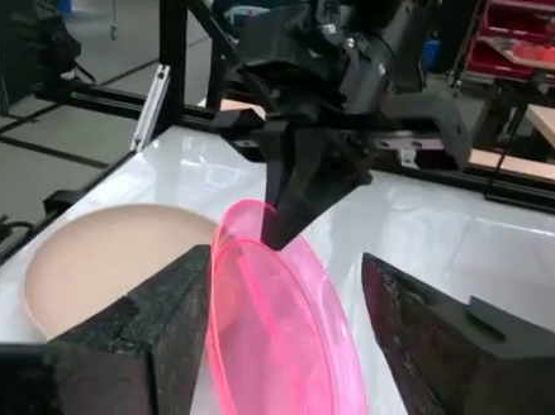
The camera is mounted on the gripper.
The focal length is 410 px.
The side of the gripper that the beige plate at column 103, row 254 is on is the left.
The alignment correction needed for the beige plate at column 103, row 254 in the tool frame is 14.6 centimetres to the left and 14.3 centimetres down.
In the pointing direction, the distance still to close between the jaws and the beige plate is 25.4 centimetres.
